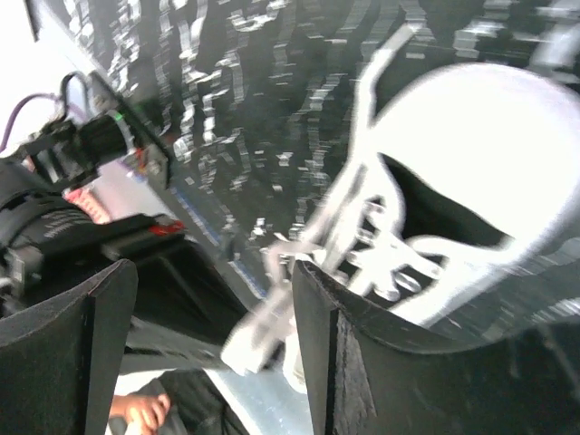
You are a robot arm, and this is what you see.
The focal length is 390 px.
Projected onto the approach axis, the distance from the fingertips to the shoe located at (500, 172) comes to 3.0 cm.
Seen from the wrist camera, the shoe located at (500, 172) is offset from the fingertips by 11.5 cm right.
